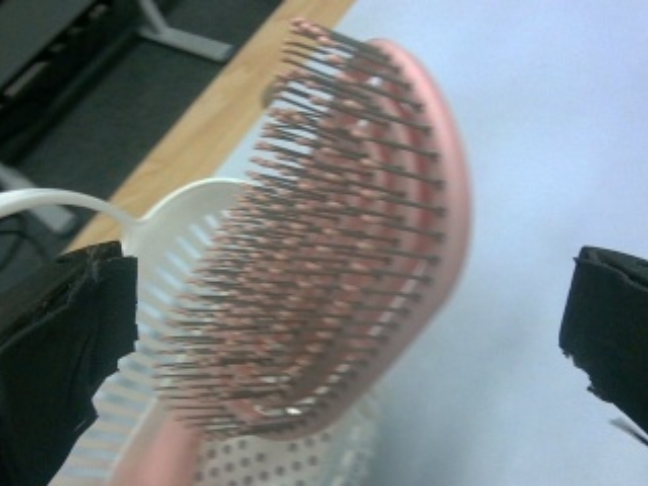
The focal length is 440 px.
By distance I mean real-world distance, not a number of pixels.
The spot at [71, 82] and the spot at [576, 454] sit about 197.2 cm from each other.
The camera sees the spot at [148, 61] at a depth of 159.8 cm.
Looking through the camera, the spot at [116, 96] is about 154.8 cm away.
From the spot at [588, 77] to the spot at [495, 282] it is 15.2 cm.
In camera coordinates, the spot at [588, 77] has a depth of 28.0 cm.
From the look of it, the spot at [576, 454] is 18.7 cm from the camera.
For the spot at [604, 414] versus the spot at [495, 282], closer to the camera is the spot at [604, 414].
